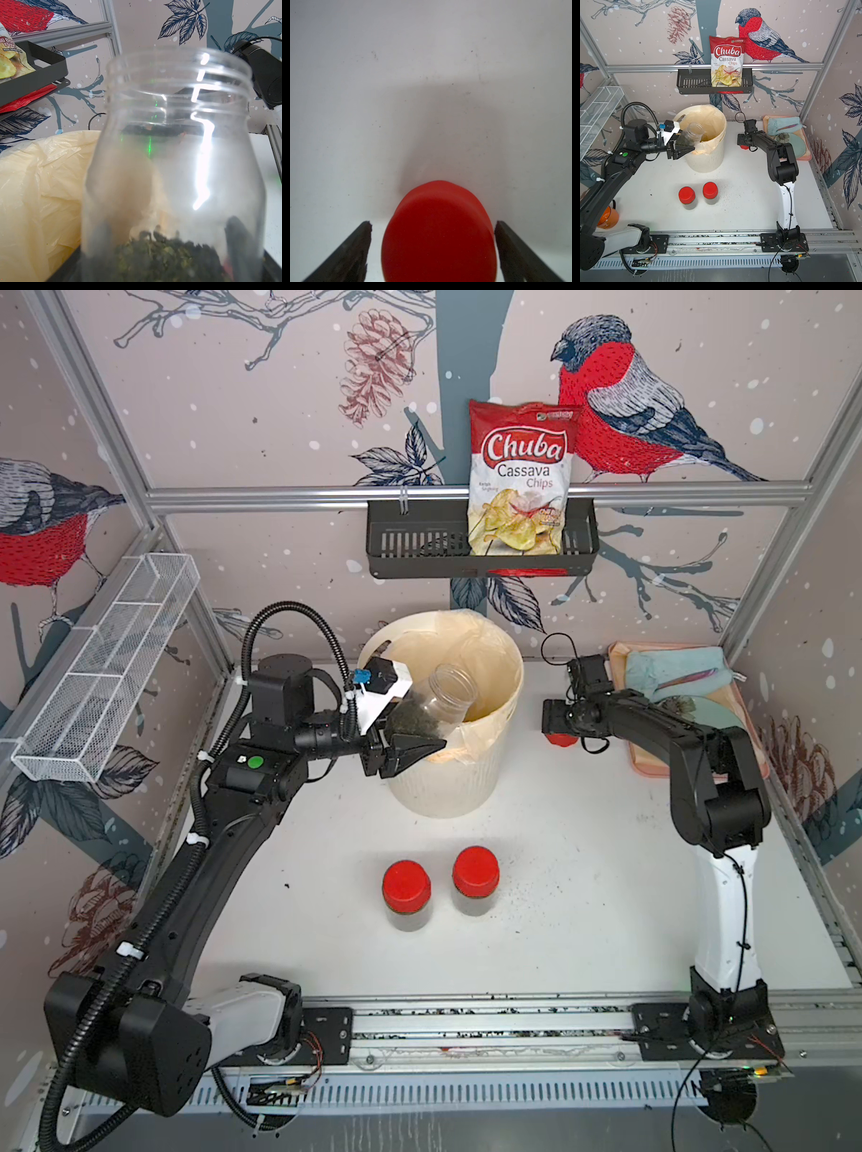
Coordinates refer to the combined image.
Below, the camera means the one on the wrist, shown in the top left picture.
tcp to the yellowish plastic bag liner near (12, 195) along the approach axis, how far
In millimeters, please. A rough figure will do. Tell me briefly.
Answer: Around 116 millimeters to go.
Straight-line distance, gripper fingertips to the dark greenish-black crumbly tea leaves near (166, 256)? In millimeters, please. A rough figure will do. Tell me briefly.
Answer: About 28 millimeters straight-line.
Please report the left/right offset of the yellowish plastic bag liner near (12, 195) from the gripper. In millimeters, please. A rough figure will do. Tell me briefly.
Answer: Should be 230 millimeters left.
